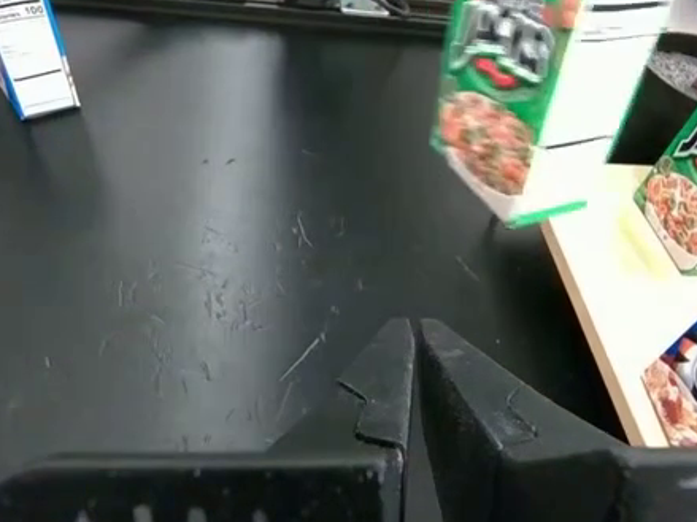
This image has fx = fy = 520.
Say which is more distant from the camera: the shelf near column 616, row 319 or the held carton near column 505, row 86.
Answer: the shelf
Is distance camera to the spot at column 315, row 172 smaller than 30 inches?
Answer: yep
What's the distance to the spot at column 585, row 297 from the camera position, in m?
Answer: 0.299 meters
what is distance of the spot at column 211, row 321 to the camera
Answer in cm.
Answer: 31.4 centimeters
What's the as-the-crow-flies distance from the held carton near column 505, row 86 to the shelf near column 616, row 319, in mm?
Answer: 161 millimeters
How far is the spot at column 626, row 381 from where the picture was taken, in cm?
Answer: 26.5 centimeters
